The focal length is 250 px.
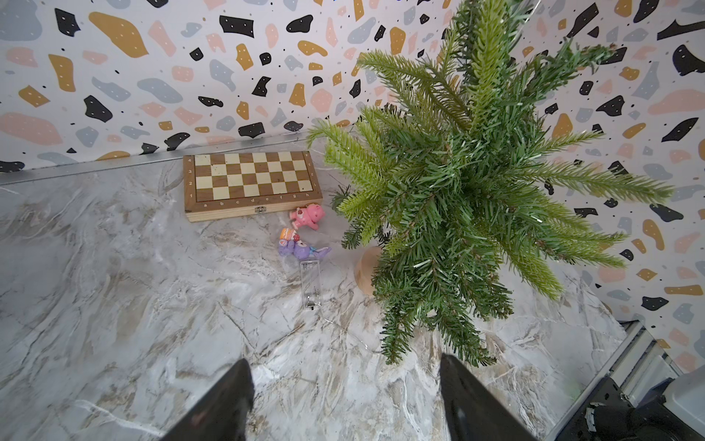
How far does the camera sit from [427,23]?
1.836 feet

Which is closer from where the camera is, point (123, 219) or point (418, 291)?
point (418, 291)

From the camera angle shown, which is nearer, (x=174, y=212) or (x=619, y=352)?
(x=174, y=212)

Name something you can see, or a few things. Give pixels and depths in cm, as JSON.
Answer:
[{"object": "chessboard", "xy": [251, 183], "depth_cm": 46.5}]

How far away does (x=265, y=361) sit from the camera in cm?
36.8

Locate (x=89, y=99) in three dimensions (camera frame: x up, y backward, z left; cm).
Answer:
(18.4, -37.2, 39.0)

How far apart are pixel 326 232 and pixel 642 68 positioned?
0.70m

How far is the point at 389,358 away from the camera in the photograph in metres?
0.23

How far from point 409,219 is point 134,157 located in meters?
0.54

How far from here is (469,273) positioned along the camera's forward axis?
0.814ft

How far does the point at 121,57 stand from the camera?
1.162 ft

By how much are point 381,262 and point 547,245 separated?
0.516 feet

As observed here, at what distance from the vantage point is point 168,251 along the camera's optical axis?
0.40 m

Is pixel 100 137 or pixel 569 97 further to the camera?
pixel 569 97

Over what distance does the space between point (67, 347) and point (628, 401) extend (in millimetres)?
954

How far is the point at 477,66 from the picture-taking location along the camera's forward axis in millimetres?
175

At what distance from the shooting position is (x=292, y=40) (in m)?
0.45

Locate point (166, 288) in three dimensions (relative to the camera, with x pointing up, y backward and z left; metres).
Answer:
(-0.084, -0.378, 0.278)
